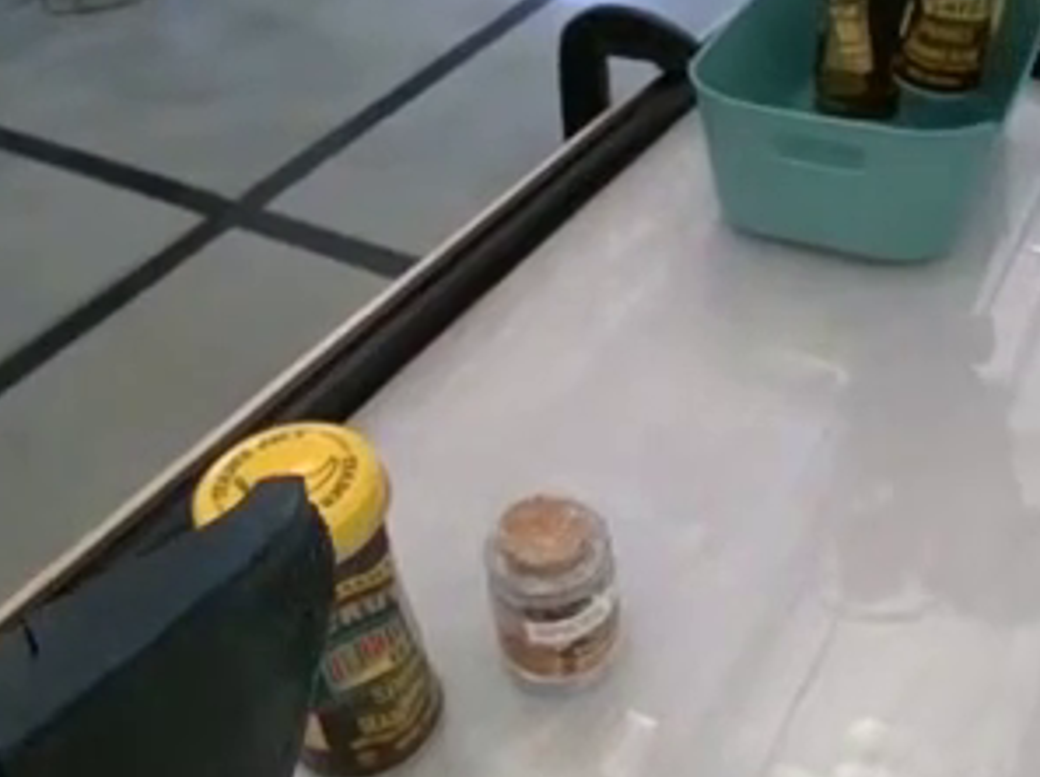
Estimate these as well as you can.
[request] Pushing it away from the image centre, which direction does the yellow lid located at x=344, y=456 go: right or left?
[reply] left
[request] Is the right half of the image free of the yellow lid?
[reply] yes
